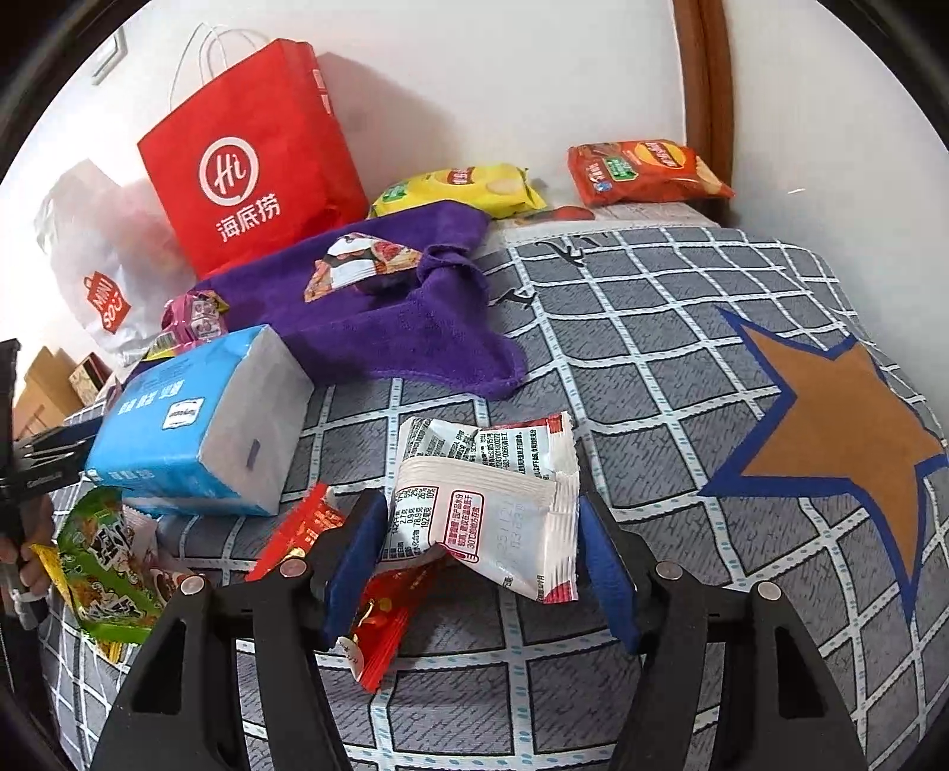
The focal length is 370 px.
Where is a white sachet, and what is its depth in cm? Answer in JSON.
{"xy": [491, 505], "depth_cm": 10.4}
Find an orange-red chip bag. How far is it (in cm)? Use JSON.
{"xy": [643, 172], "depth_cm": 32.1}
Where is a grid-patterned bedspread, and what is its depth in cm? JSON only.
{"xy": [623, 331], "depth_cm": 18.2}
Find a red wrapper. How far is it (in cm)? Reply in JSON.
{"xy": [379, 599], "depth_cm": 10.4}
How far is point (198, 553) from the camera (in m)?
0.133
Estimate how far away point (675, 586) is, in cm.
6.5
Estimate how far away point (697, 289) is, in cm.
19.7
